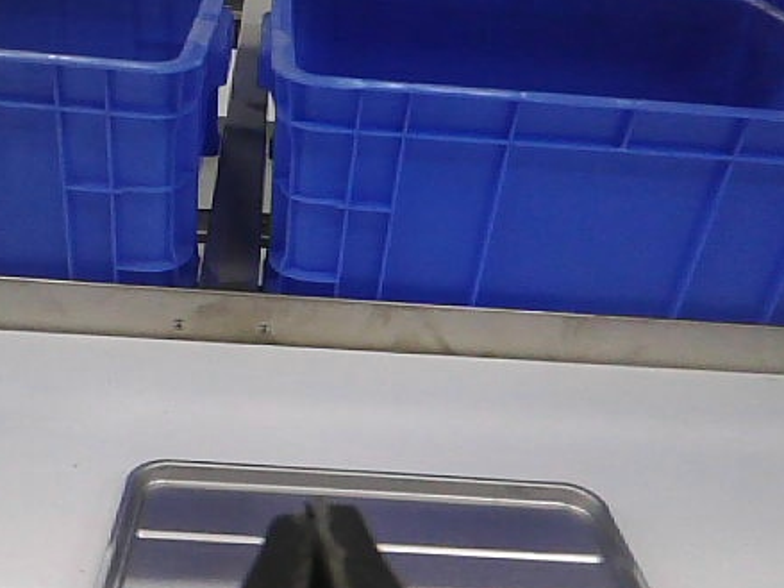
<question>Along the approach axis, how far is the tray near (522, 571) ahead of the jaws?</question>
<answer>245 mm</answer>
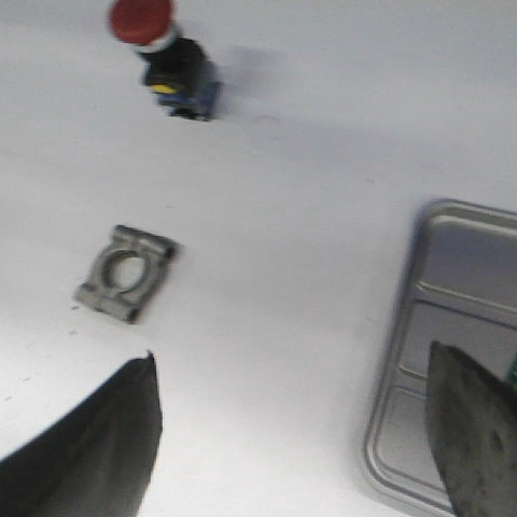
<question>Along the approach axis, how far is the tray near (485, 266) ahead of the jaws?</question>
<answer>157 mm</answer>
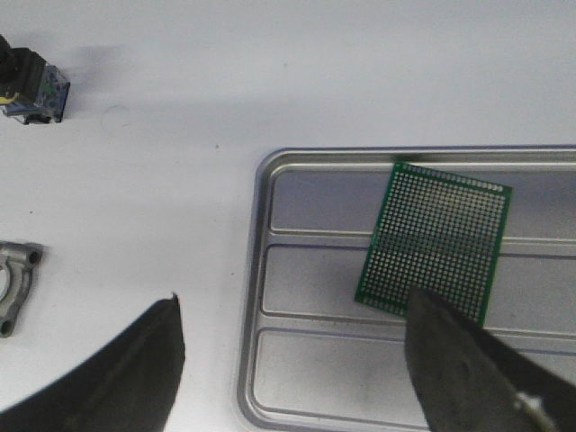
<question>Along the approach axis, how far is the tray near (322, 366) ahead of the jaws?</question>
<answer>80 mm</answer>
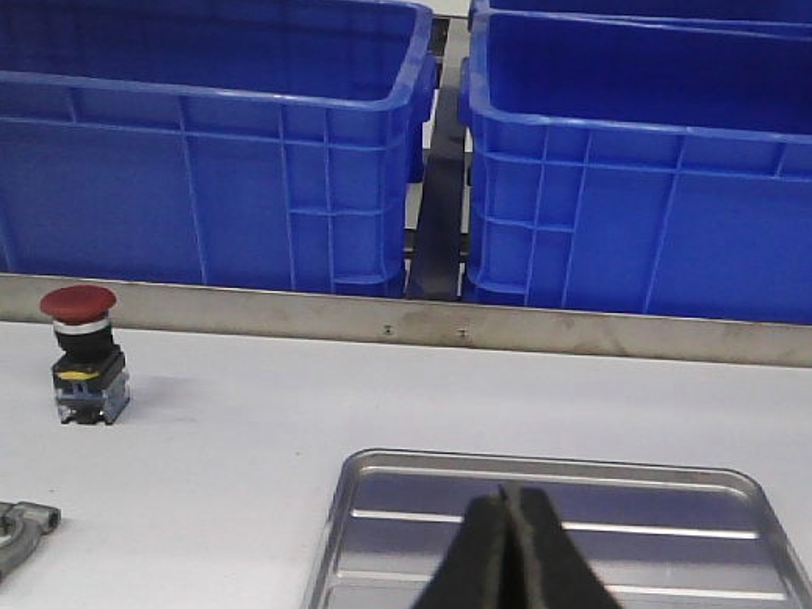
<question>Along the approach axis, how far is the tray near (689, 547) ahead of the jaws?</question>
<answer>245 mm</answer>
